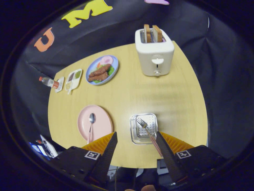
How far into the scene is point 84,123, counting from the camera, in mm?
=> 369 millimeters.
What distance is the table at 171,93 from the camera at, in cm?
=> 31.2 centimeters.
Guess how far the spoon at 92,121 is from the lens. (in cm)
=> 35.5 centimeters.
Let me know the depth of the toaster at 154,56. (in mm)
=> 221 millimeters.
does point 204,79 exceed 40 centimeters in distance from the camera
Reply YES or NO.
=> YES.
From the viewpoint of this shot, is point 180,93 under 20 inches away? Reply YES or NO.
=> YES.
